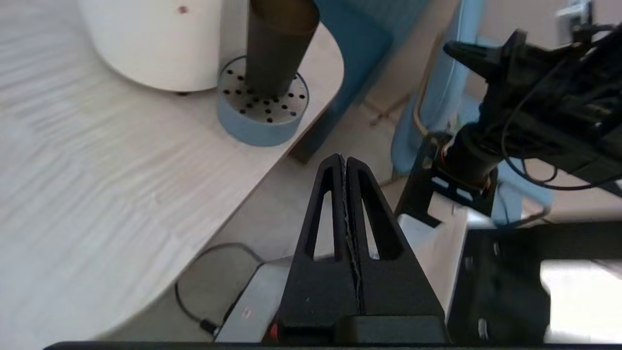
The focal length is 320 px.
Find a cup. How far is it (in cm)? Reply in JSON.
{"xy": [279, 43], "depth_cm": 31.7}
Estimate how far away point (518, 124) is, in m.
0.38
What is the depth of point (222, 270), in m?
1.03
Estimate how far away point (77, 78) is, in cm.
39.2
